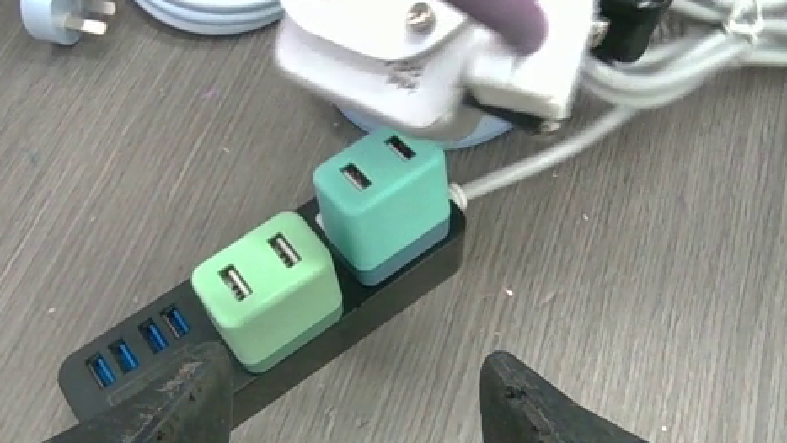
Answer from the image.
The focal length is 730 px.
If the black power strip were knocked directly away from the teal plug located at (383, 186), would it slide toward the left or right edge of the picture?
left

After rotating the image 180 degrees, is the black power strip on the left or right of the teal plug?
right

